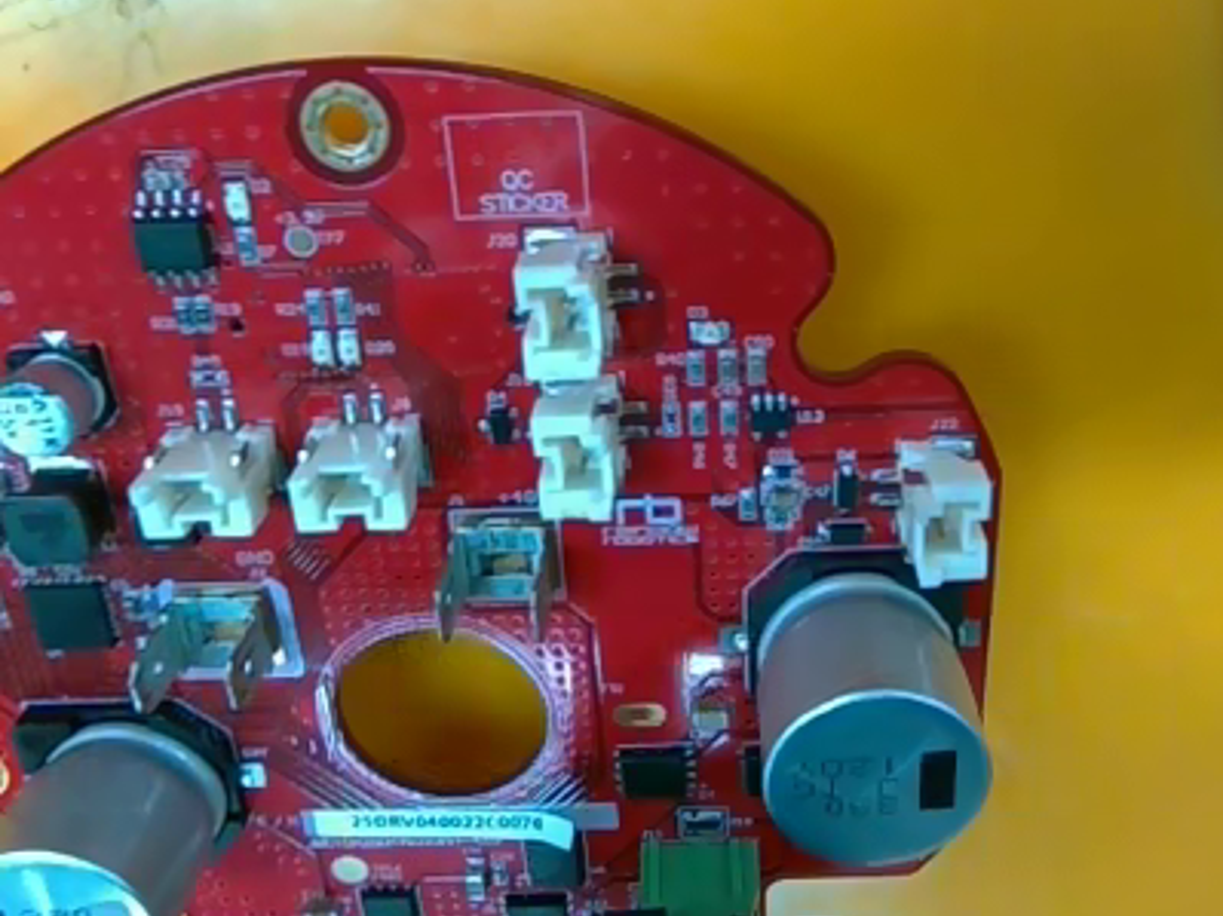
To push the white plug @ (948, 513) off the nearer of the photo's left and right edges, which side of it do I poke, left or right?
Answer: Left.
Sorting the image centre and the white plug by x ascending, which comes first, the centre or the object?
Answer: The centre.
